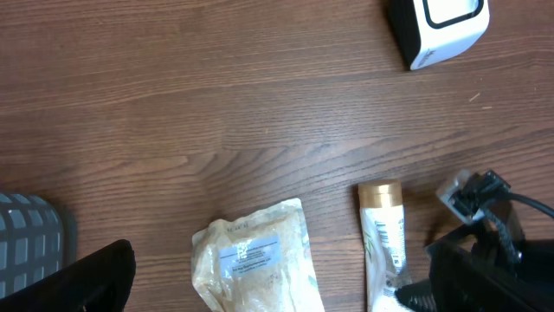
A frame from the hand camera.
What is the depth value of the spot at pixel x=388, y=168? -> Maybe 36.6 cm.
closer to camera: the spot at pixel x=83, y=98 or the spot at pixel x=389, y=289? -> Pretty sure it's the spot at pixel x=389, y=289.
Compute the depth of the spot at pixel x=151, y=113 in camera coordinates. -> Somewhere near 37.3 cm.
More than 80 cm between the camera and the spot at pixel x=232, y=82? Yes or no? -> No
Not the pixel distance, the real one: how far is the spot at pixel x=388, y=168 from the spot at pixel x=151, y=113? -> ~32.0 cm
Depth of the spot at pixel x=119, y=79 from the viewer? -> Its depth is about 37.9 cm.
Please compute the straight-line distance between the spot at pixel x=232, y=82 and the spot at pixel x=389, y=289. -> Approximately 32.0 cm.
